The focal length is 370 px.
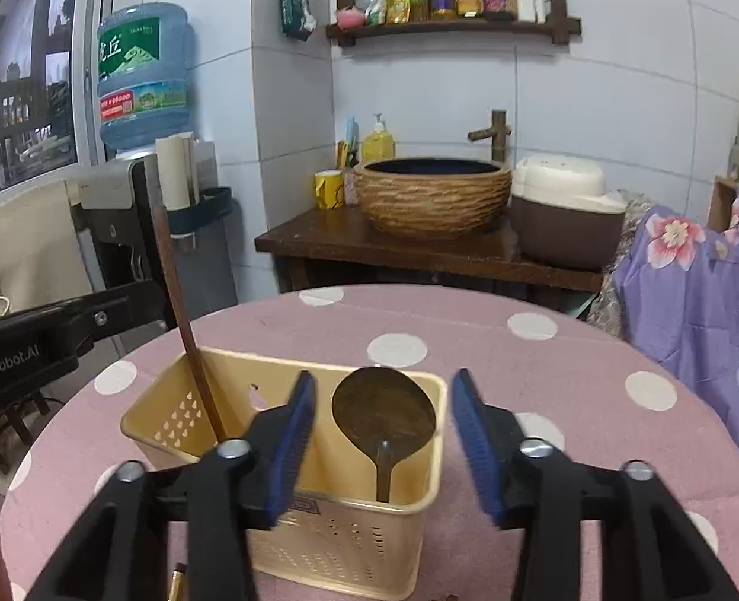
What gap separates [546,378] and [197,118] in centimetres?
101.5

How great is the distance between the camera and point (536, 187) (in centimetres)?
56.2

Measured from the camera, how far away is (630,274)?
0.554 meters

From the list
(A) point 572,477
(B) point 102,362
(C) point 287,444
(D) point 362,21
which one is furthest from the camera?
(B) point 102,362

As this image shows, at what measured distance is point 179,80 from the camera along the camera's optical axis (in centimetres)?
71.2

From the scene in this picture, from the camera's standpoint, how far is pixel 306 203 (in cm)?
105.4

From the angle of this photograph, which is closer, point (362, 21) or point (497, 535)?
point (497, 535)

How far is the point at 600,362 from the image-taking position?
0.374 meters

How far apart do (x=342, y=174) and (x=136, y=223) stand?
601mm

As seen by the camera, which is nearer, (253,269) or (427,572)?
(427,572)

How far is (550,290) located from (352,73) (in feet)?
2.949

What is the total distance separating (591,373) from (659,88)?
0.954 m

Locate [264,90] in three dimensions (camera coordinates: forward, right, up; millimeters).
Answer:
(781, -269, 523)

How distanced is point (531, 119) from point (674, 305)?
0.673 metres

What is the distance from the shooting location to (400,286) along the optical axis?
579 mm

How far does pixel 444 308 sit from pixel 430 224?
275 mm

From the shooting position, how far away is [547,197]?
1.802 feet

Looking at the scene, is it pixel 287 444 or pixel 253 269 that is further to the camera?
pixel 253 269

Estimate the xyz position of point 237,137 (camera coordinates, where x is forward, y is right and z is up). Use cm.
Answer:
(82.4, -34.2, 41.1)

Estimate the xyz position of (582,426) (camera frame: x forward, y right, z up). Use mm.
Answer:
(296, 205, -125)

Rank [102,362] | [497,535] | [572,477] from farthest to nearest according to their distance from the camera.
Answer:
1. [102,362]
2. [497,535]
3. [572,477]

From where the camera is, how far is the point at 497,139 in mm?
879

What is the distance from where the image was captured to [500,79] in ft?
2.825
